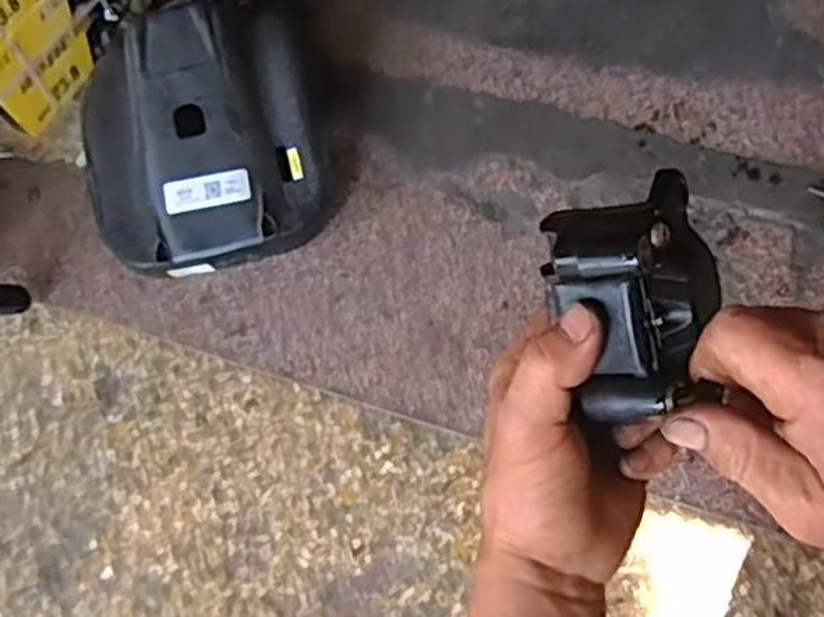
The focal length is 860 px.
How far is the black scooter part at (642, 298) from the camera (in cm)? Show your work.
Endpoints: (654, 173), (720, 398)
Real size ~ 9.3 cm
Apparent size = sqrt((720 - 654)**2 + (398 - 173)**2) = 234 px
Distance = focal length * real size / apparent size = 860 * 9.3 / 234 = 34.2 cm
